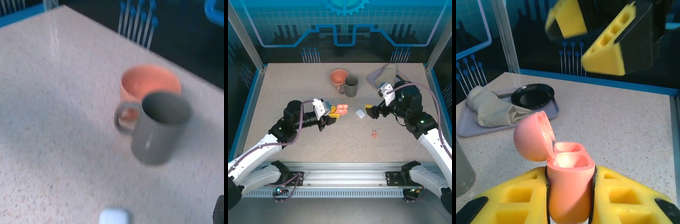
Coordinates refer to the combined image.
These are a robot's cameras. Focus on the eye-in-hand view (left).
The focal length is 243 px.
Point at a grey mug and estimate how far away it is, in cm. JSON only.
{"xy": [160, 128], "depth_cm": 35.1}
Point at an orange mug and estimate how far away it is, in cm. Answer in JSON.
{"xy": [149, 81], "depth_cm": 50.8}
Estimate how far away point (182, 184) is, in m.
0.409
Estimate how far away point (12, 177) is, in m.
0.406
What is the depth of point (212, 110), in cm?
52.8
